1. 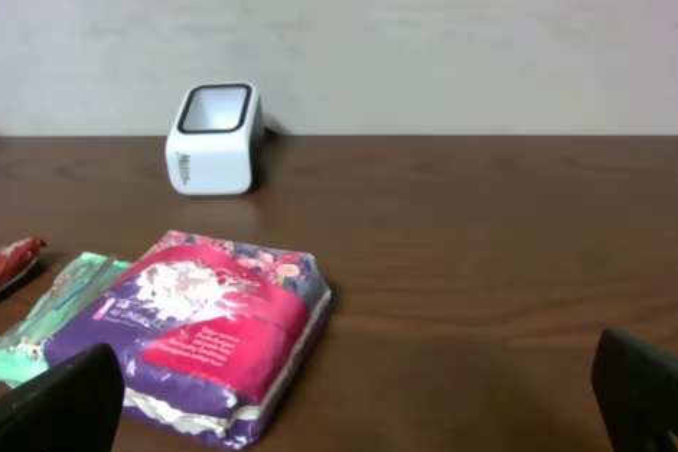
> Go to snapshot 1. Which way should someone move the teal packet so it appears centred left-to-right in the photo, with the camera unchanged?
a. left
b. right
b
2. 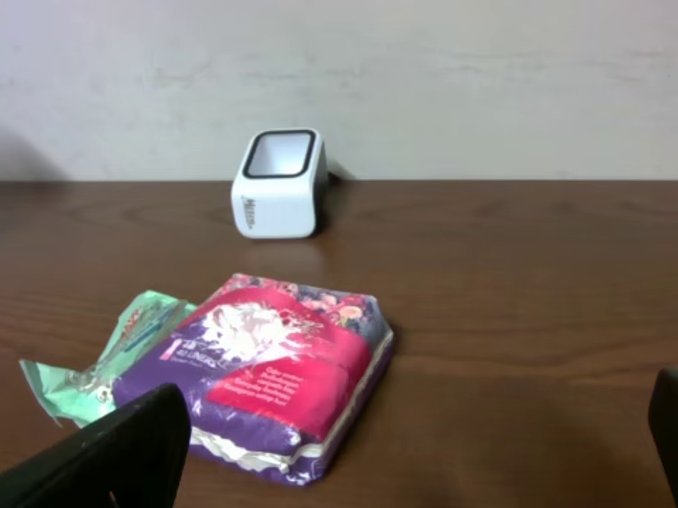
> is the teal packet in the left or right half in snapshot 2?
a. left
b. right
a
